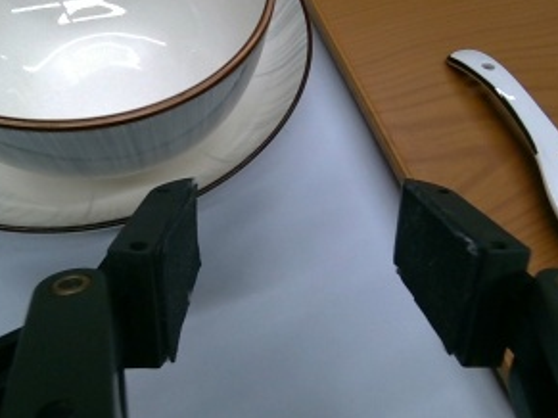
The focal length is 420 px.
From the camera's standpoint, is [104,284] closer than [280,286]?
Yes

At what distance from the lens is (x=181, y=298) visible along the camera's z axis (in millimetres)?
83

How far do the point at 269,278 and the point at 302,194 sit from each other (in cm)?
3.7

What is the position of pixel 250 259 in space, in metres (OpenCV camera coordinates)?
(-0.010, 0.018, 0.144)

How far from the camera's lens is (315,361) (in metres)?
0.13

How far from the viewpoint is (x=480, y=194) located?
173 millimetres

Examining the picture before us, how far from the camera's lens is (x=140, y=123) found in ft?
0.32

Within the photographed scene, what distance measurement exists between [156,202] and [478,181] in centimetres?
14.1

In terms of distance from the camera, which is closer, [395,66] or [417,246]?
[417,246]

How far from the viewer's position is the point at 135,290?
2.79 inches

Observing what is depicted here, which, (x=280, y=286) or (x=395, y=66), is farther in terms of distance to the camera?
(x=395, y=66)

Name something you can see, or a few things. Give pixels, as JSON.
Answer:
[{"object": "bowl", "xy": [66, 68]}]

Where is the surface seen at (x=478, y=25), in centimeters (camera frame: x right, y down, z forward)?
(10.4, -9.6, 21.8)

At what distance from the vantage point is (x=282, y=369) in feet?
0.43

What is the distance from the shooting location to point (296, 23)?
175 millimetres

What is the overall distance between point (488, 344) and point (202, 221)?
0.10 m

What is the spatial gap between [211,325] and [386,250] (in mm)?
69

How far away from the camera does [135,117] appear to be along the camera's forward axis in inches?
3.68
